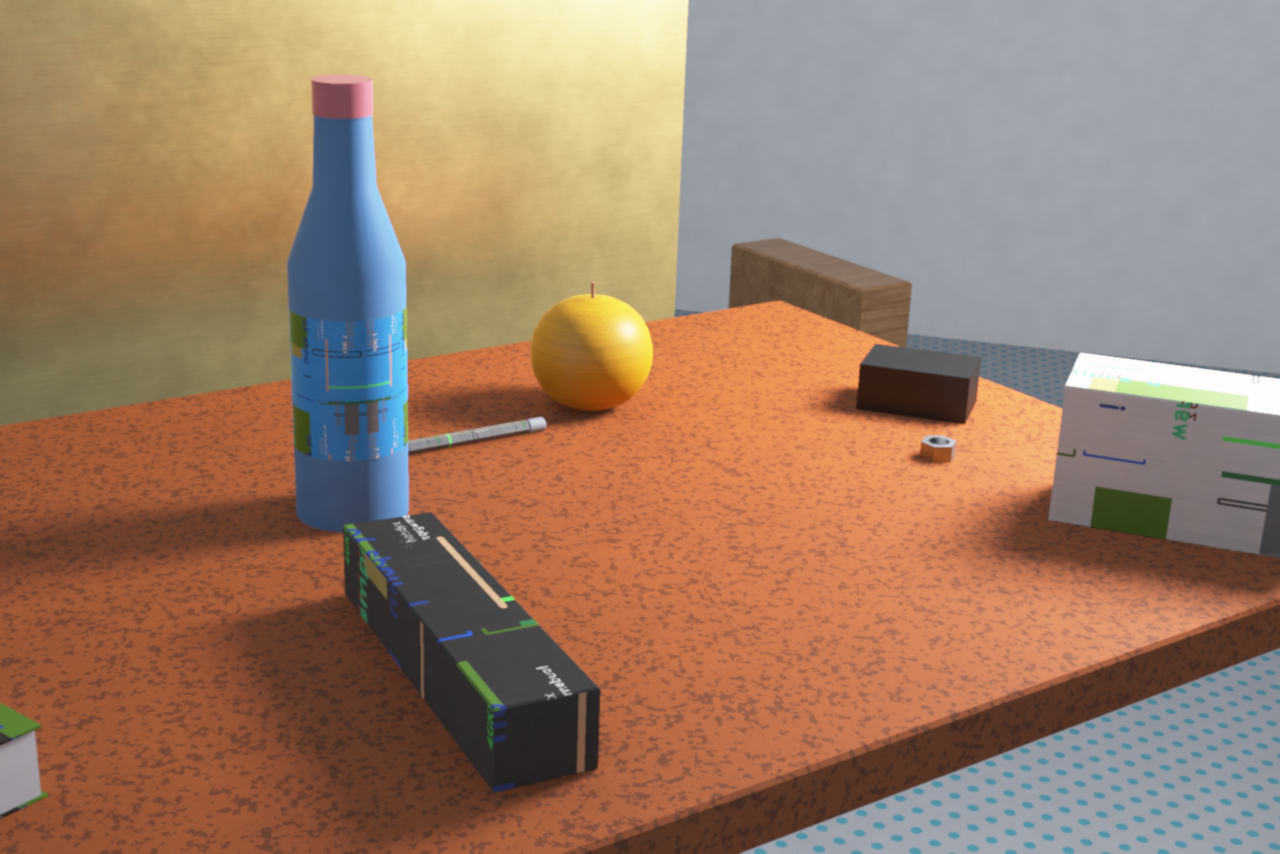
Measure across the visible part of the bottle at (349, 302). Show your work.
Physical size ≈ 5.8 cm
Edges: (289, 304), (405, 302)
Size in the image = √((405 - 289)² + (304 - 302)²) = 116 px
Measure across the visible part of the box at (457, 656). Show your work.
Physical size ≈ 5.6 cm
Edges: (416, 687), (522, 608)
Size in the image = √((522 - 416)² + (687 - 608)²) = 132 px
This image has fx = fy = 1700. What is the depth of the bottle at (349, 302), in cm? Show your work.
Distance from the camera = focal length · physical size / size in the image = 1700 · 5.8 / 116 = 85.0 cm
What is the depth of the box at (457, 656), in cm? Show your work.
Distance from the camera = focal length · physical size / size in the image = 1700 · 5.6 / 132 = 72.1 cm
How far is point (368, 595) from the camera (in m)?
0.781
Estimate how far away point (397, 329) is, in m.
0.870
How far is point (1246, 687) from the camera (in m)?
2.302
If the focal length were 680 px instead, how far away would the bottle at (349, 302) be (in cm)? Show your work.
Distance from the camera = focal length · physical size / size in the image = 680 · 5.8 / 116 = 34.0 cm
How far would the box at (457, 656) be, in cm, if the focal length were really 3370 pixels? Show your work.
Distance from the camera = focal length · physical size / size in the image = 3370 · 5.6 / 132 = 143.0 cm
